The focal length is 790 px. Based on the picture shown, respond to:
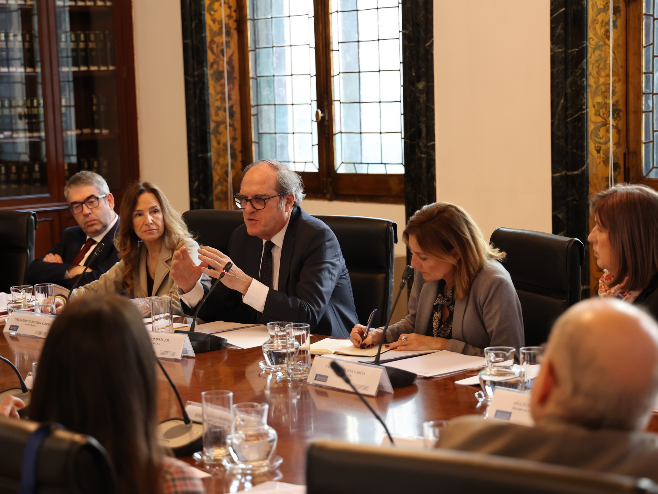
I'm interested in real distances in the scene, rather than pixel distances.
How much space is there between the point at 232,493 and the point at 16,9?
16.1ft

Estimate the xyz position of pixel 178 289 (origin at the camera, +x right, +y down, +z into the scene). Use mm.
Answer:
(-586, 167, 3057)

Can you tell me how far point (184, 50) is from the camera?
5306 millimetres

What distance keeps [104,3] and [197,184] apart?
152cm

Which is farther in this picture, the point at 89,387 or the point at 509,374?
the point at 509,374

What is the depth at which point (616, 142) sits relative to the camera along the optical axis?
3.70 meters

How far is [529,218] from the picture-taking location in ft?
12.8

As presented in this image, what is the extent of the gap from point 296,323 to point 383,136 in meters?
2.50

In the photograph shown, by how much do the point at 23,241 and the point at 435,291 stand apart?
2.35 meters

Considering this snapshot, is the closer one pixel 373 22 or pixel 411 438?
pixel 411 438

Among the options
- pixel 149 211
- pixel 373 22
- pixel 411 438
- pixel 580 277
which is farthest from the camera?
pixel 373 22

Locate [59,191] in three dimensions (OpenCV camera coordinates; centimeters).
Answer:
(-190, -39, 554)

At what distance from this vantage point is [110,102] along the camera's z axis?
5.76 meters

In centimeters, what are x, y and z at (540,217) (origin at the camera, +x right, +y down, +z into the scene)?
(103, -14, 385)

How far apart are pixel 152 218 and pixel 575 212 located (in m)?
1.94

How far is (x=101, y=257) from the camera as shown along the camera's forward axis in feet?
12.1

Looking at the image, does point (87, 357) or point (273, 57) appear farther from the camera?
point (273, 57)

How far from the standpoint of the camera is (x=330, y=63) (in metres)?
4.86

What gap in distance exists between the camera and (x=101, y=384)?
101cm

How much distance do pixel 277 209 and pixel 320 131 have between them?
2.03m

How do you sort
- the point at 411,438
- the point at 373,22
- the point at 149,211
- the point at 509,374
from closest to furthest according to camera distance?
1. the point at 411,438
2. the point at 509,374
3. the point at 149,211
4. the point at 373,22

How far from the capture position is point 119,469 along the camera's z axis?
39.8 inches

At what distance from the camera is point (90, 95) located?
5711 millimetres
